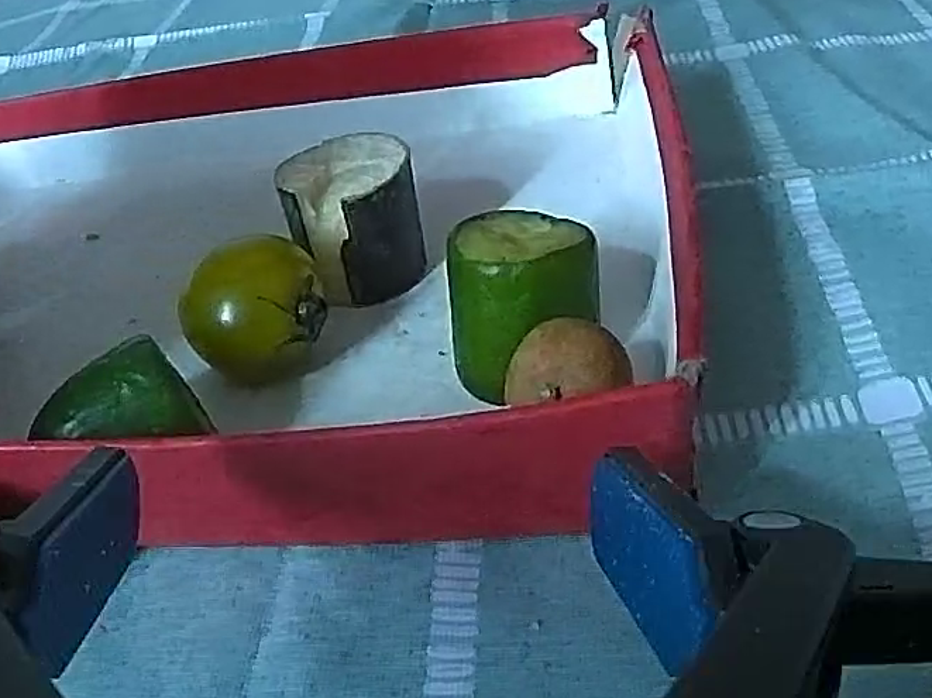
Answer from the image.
Relative to the camera, the small brown fruit at (560, 361) sits at a depth of 0.20 m.
The green round fruit at (254, 303) measures 0.03 m across.
The red box lies at roughly 0.36 m from the camera.
